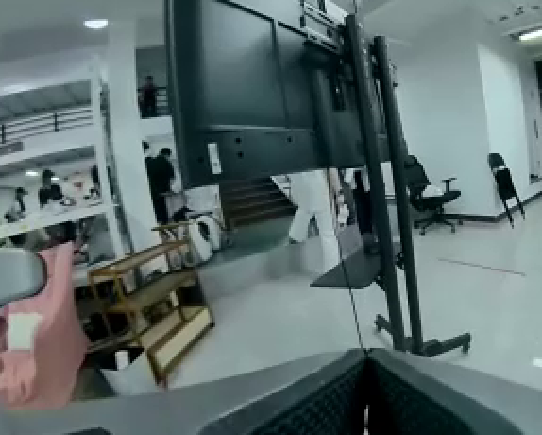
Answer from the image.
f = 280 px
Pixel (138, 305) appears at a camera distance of 5.4 feet.
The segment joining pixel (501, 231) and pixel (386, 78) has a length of 9.5 feet.
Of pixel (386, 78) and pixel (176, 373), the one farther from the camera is pixel (176, 373).
